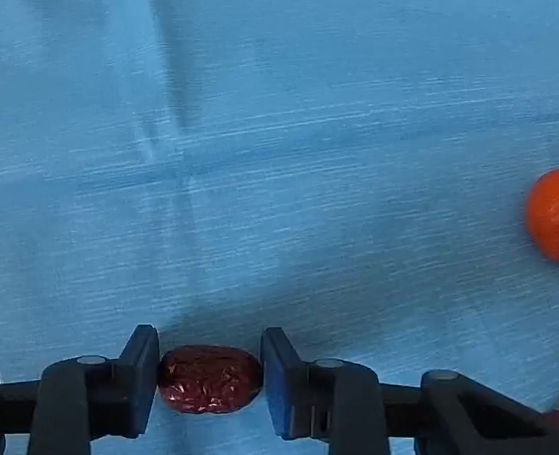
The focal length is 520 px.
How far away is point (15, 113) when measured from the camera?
179 mm

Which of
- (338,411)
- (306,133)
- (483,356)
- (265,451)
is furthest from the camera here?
(306,133)

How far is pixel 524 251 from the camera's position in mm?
191

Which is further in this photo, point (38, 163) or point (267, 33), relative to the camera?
point (267, 33)

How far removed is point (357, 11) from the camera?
22.3 centimetres

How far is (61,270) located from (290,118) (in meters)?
0.100

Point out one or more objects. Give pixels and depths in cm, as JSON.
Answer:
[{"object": "blue cloth", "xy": [157, 163], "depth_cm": 18.1}, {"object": "wrinkled dark red date", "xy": [209, 380], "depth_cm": 13.4}]

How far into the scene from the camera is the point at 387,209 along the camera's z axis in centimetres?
18.8

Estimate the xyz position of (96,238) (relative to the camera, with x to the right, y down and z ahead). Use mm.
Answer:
(-61, 4, 168)

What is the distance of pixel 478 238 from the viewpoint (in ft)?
0.624

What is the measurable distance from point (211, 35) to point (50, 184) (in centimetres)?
9.0

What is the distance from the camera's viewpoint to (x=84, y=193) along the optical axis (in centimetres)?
17.3

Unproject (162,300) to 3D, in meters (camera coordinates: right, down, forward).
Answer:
(-0.037, 0.024, 0.164)

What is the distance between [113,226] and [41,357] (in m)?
0.050

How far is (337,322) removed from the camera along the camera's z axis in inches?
6.72

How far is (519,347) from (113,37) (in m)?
0.201

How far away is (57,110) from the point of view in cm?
18.2
